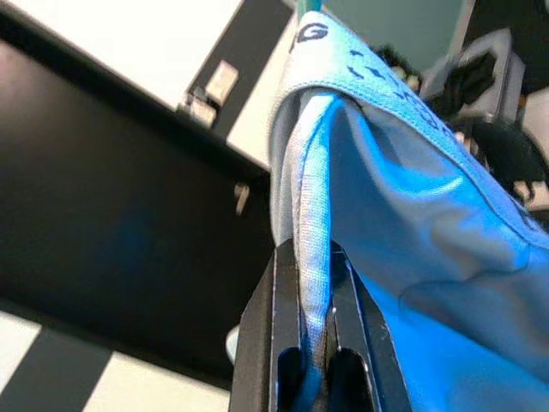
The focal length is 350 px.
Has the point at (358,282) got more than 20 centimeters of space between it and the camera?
no
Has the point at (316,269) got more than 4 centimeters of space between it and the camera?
yes
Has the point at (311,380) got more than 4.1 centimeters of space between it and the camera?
yes
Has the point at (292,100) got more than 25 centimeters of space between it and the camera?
no
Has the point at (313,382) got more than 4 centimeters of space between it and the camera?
yes
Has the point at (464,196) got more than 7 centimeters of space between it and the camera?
yes
